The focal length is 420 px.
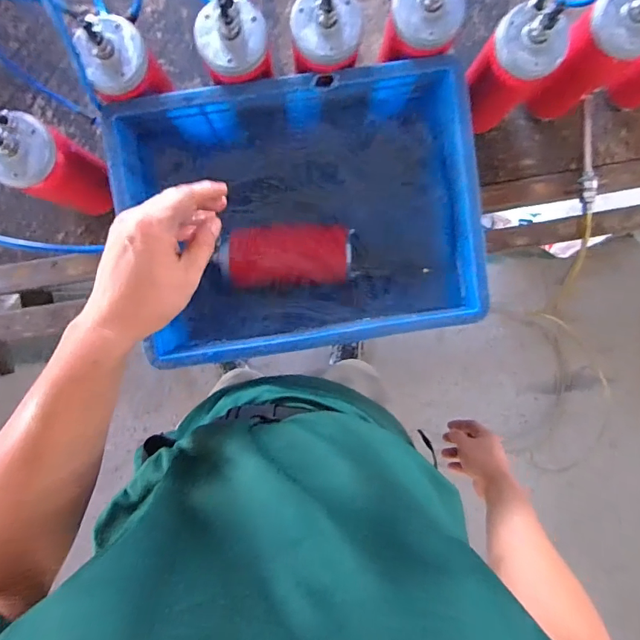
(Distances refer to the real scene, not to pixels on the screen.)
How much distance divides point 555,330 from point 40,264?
1443 millimetres

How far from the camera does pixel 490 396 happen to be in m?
1.539

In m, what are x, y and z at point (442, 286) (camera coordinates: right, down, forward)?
(0.161, -0.044, 0.544)

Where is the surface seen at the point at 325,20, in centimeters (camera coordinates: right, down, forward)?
(0.6, -30.2, 41.9)

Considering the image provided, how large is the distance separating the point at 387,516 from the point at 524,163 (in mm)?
546

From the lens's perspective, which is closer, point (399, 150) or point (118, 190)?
point (118, 190)

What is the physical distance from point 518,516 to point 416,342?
37.72 inches

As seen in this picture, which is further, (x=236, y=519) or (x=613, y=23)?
(x=613, y=23)

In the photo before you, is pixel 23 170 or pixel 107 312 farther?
pixel 23 170

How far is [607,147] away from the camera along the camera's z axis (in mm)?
611

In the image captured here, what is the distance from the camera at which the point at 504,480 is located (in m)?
0.558

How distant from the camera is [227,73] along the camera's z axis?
43.5cm

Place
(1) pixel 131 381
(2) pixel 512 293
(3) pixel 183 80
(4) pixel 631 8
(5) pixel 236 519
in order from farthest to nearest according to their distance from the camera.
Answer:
(2) pixel 512 293, (1) pixel 131 381, (3) pixel 183 80, (4) pixel 631 8, (5) pixel 236 519

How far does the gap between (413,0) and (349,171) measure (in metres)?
0.185

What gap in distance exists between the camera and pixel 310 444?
0.369 meters

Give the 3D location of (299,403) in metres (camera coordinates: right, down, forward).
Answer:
(-0.023, 0.092, 0.462)

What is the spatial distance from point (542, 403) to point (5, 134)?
5.082 feet

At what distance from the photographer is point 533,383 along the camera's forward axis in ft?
4.797

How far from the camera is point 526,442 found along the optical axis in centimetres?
148.5

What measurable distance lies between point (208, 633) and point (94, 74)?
0.492m

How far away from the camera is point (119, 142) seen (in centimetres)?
45.0

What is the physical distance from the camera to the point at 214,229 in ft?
1.249

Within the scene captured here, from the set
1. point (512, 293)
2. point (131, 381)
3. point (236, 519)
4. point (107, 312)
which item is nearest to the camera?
point (236, 519)
